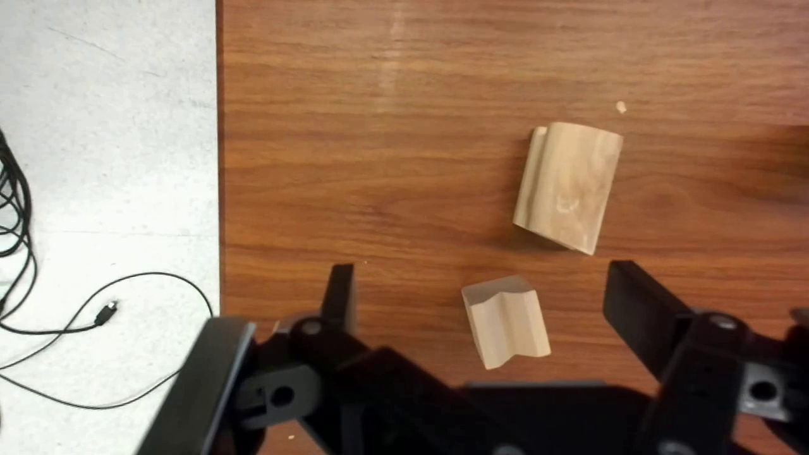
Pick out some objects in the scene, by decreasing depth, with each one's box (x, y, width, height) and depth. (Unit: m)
black cable: [0, 130, 214, 280], 0.926 m
small wooden block: [461, 276, 89, 93], 0.204 m
small wooden block: [513, 123, 110, 132], 0.188 m

